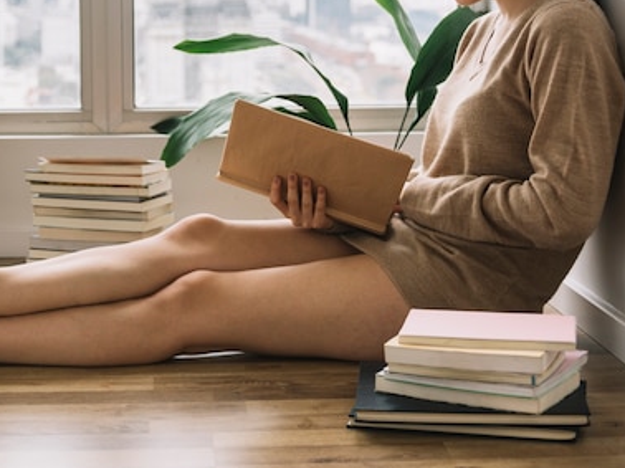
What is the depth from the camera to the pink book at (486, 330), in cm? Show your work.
Edge pixels: (400, 327), (575, 331)
True size across the view ≈ 28.4 cm
Apparent size = √((575 − 400)² + (331 − 327)²) = 175 px
Focal length ≈ 1360 px
Depth = focal length × true size / apparent size = 1360 × 28.4 / 175 = 220.7 cm
